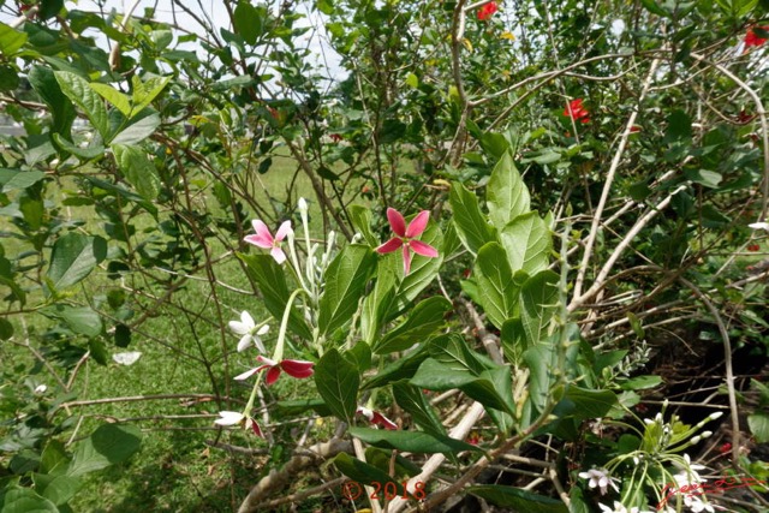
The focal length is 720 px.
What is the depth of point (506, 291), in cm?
63.5
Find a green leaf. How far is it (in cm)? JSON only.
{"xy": [411, 441], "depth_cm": 58.7}
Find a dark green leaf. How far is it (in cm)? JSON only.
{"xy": [338, 385], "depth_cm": 59.8}
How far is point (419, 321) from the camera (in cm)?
66.0
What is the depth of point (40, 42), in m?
0.71
